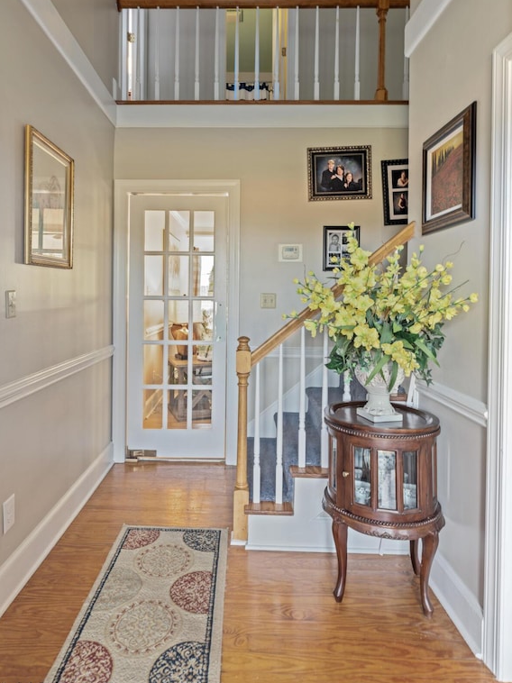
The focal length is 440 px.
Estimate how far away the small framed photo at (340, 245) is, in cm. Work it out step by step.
Opposite edges: (330, 225), (330, 271)
Physical size ~ 34.4 cm
Apparent size = 271 - 225 = 46 px
Distance from the camera = focal length * physical size / apparent size = 440 * 34.4 / 46 = 329.0 cm
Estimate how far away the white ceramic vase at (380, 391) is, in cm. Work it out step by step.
Opposite edges: (386, 364), (386, 423)
Physical size ~ 23.5 cm
Apparent size = 423 - 364 = 59 px
Distance from the camera = focal length * physical size / apparent size = 440 * 23.5 / 59 = 175.3 cm
